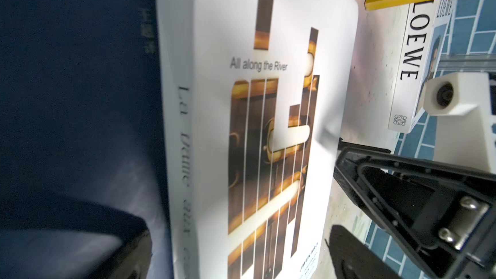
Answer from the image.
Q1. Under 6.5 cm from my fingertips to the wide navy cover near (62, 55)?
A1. No

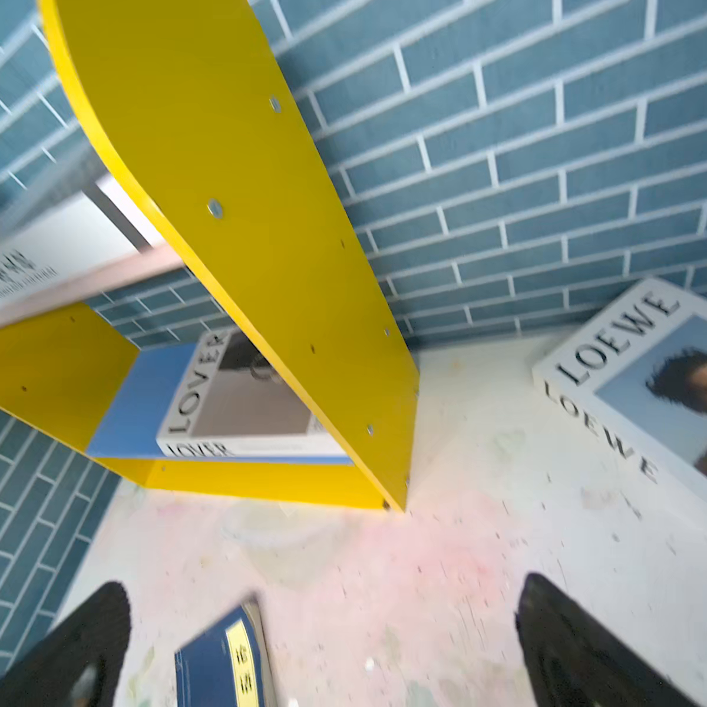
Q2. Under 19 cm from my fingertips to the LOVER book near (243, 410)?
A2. No

